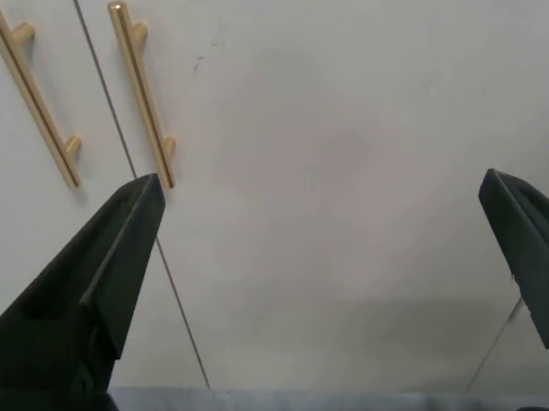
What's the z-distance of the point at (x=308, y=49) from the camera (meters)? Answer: 0.25 meters
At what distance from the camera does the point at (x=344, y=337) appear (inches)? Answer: 20 inches
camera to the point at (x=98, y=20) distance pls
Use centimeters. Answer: 25 centimeters
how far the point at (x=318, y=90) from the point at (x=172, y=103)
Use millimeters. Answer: 96 millimeters
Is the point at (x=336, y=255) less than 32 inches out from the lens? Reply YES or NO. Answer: YES
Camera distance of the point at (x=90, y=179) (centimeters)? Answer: 34 centimeters
